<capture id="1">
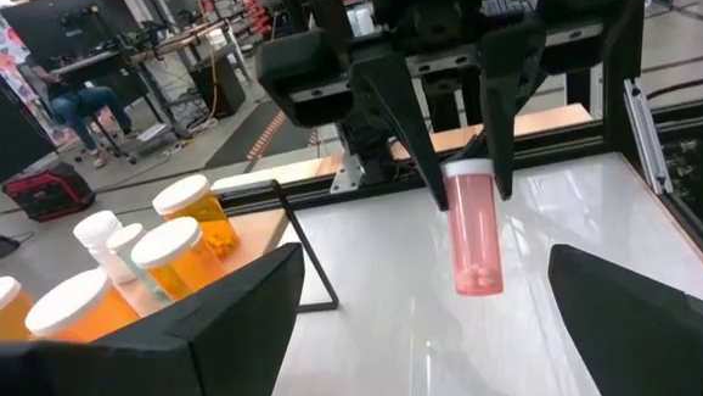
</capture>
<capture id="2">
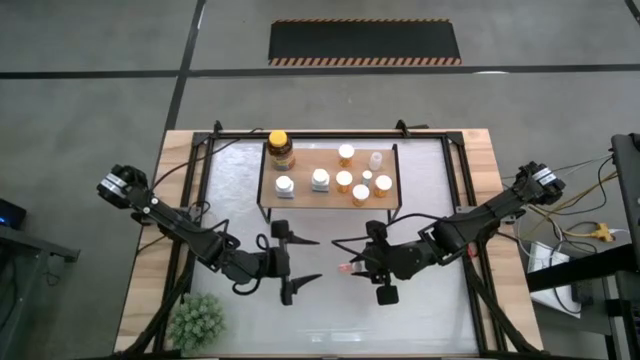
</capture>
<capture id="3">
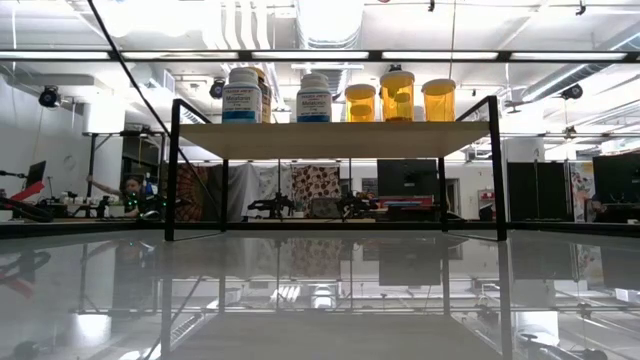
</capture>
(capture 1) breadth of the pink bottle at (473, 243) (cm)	2
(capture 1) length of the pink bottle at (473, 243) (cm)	6
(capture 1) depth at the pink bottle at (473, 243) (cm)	18
